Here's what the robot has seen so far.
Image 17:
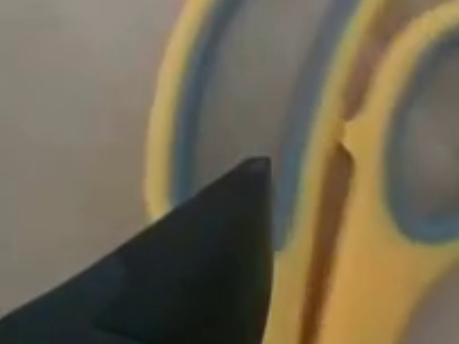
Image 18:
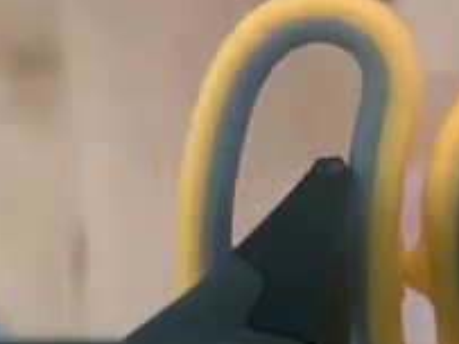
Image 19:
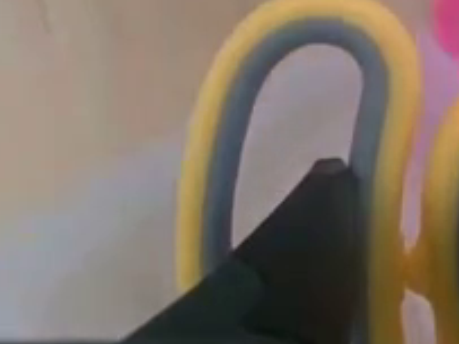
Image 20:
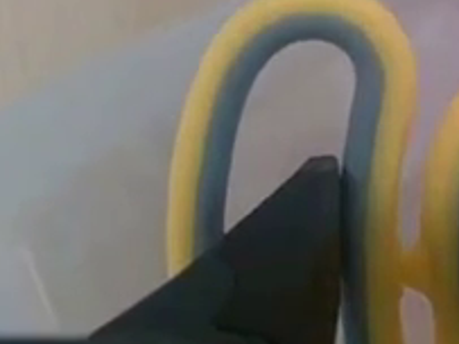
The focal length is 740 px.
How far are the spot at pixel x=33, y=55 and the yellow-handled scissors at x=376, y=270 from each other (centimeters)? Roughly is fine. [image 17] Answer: It's about 7 centimeters.
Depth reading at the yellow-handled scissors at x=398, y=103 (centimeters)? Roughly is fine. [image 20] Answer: It's 10 centimeters away.
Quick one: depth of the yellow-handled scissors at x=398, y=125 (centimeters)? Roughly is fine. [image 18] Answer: Somewhere near 10 centimeters.
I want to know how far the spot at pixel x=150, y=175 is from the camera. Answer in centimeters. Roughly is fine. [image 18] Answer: Its depth is about 30 centimeters.
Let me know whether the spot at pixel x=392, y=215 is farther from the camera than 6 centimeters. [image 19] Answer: Yes
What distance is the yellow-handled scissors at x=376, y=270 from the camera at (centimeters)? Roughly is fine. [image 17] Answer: It's roughly 13 centimeters from the lens.
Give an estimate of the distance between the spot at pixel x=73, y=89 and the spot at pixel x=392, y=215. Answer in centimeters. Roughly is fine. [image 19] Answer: approx 13 centimeters
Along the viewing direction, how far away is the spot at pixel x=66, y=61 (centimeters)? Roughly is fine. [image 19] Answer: Its depth is about 21 centimeters.
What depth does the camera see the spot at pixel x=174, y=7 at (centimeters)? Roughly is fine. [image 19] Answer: Its depth is about 21 centimeters.
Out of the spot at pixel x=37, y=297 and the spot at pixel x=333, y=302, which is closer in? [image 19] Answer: The spot at pixel x=333, y=302 is nearer the lens.
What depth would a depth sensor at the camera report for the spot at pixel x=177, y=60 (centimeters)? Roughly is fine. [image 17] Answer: The spot at pixel x=177, y=60 sits about 13 centimeters away.
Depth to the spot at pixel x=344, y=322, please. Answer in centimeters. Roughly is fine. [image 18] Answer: The depth is 9 centimeters.
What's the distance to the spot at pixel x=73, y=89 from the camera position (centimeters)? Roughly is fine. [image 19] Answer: Depth: 21 centimeters.
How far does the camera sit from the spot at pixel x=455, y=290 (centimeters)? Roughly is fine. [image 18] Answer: Maybe 10 centimeters.
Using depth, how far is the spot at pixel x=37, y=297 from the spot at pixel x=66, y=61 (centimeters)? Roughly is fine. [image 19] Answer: Straight line: 6 centimeters.
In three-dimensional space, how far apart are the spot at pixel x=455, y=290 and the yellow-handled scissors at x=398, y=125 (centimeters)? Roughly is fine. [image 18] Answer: Looks like 2 centimeters.
